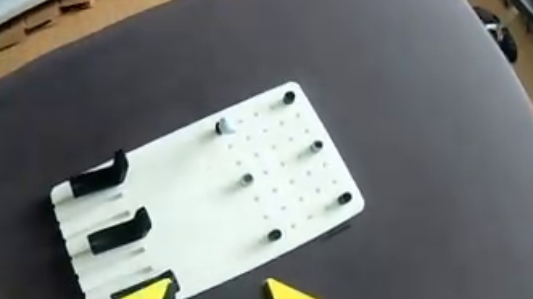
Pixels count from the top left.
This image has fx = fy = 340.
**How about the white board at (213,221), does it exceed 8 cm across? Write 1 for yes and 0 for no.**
1

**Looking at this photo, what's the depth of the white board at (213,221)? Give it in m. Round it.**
Approx. 0.33 m

